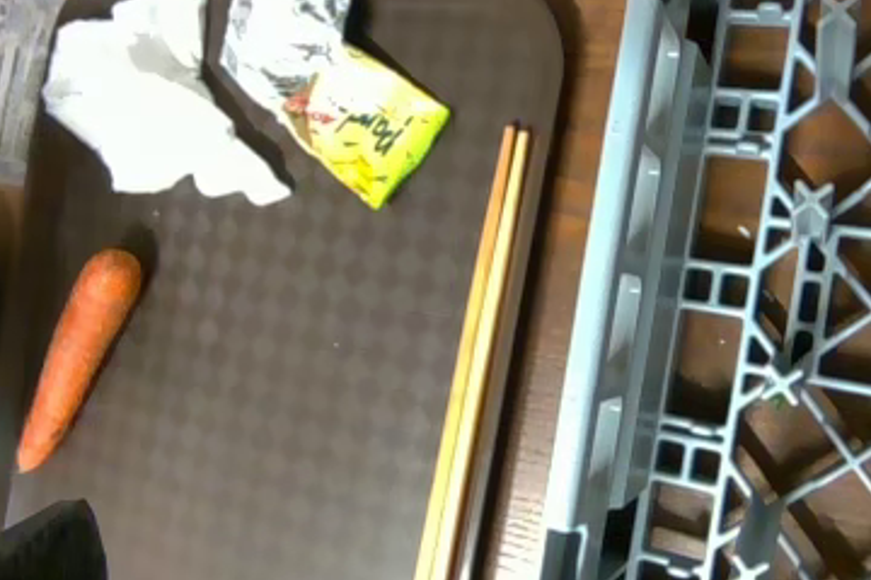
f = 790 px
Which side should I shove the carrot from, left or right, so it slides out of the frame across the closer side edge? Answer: right
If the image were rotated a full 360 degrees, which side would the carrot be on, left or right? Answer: left
